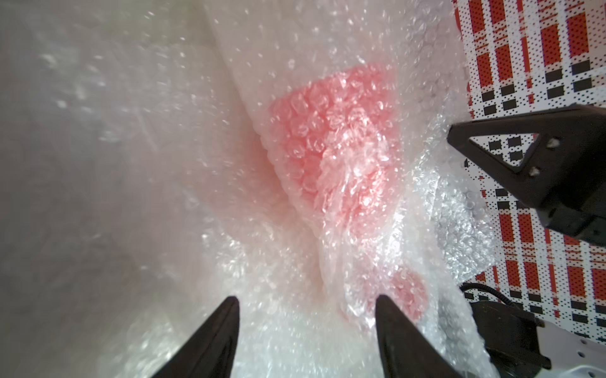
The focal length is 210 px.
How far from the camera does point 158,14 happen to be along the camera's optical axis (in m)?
0.127

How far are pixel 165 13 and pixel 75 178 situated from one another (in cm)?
10.2

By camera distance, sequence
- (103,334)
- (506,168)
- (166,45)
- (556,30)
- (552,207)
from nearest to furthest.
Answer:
(103,334) → (166,45) → (552,207) → (506,168) → (556,30)

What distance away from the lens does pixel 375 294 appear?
0.147 m

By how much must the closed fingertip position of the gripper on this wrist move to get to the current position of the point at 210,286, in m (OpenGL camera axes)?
(-0.060, -0.007, -0.036)

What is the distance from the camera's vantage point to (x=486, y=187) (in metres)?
0.541

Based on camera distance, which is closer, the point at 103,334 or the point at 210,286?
the point at 103,334

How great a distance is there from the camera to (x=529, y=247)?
514mm

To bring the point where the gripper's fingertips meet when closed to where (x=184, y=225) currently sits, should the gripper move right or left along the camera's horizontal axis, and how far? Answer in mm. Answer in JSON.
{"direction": "left", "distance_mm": 71}

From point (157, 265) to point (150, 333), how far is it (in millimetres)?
32

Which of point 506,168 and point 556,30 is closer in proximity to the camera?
point 506,168

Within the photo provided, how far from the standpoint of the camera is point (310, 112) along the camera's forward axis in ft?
0.319

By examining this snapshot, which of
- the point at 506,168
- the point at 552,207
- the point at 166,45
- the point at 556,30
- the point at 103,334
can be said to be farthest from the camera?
the point at 556,30

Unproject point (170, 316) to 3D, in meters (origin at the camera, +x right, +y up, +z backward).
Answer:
(-0.075, -0.067, -0.117)

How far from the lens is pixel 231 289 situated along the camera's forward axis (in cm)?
14.0

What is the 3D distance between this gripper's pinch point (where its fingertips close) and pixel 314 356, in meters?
0.124

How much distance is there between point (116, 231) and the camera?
10.5 centimetres

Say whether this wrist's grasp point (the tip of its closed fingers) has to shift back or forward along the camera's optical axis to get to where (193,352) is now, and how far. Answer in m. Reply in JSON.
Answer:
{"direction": "back", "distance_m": 0.032}

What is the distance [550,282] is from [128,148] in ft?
2.666

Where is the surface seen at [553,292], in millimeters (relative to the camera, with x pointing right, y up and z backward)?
(588, -235, -503)

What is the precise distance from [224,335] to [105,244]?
0.075 m

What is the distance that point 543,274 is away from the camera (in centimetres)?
50.8

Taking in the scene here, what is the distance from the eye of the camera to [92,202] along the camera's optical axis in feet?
0.329

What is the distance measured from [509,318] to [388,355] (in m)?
0.345

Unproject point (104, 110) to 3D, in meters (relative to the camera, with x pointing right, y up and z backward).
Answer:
(-0.101, 0.036, -0.106)

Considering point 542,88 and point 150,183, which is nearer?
point 150,183

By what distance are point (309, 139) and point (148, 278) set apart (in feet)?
0.356
